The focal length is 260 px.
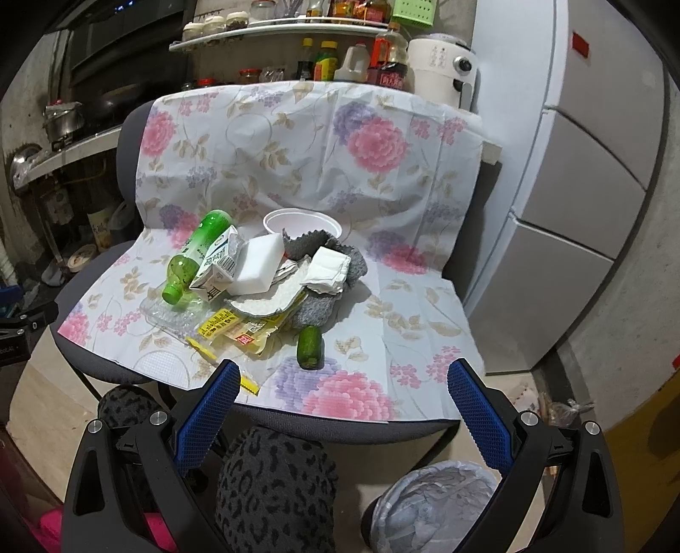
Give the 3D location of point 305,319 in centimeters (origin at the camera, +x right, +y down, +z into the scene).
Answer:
(-5.0, 4.0, 35.3)

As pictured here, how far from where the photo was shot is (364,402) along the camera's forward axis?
0.297 meters

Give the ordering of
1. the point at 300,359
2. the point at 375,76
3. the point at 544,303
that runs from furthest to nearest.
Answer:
the point at 544,303 → the point at 375,76 → the point at 300,359

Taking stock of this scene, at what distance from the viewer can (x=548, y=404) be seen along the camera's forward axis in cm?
68.7

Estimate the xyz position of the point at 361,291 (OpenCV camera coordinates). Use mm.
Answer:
(33, 3, 463)

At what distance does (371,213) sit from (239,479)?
19.82 inches

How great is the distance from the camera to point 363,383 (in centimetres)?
31.7

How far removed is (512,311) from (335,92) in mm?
706

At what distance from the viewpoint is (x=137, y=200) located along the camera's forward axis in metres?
0.460

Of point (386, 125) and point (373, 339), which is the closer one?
point (373, 339)

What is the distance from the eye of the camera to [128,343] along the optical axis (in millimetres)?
292

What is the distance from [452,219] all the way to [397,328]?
10.33 inches

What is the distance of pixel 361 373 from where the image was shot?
329 mm

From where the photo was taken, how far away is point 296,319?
0.351 meters

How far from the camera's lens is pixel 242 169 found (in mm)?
452

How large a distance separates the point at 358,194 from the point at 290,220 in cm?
14.6

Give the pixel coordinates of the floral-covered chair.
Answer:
(408, 306)

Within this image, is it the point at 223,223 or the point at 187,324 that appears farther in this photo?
the point at 223,223
